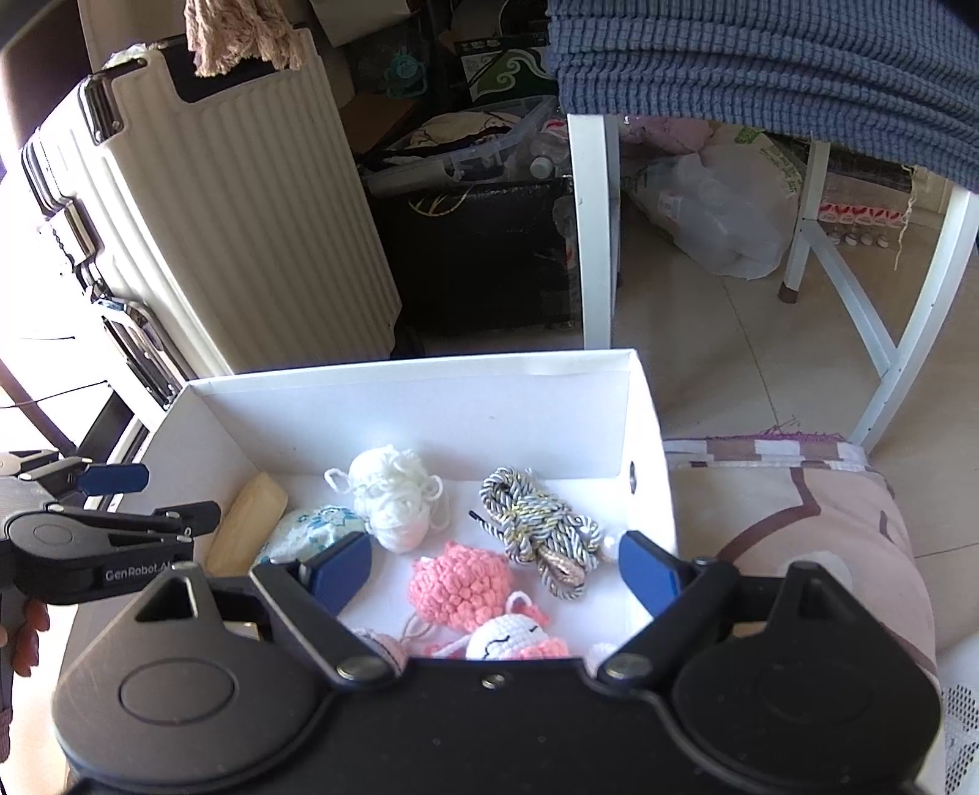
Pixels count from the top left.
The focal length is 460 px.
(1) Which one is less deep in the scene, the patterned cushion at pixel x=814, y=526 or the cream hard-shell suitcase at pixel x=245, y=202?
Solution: patterned cushion
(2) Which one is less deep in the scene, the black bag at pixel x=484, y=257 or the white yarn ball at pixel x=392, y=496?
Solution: white yarn ball
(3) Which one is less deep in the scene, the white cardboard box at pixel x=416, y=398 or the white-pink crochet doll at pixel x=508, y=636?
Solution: white-pink crochet doll
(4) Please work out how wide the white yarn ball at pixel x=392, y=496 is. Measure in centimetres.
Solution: 6.6
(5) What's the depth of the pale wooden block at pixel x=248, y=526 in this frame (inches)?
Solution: 11.3
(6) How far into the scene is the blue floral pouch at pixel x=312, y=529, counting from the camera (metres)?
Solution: 0.276
